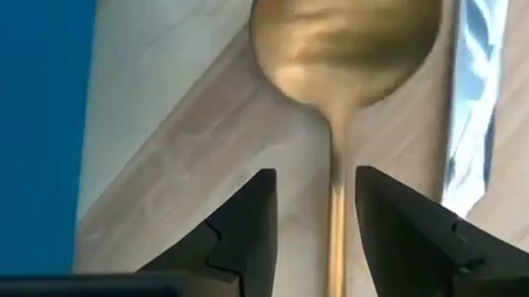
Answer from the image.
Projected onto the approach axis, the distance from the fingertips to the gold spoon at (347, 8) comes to 0.014m.
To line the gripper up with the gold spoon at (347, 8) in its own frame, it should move 0.009m to the right and 0.043m up.
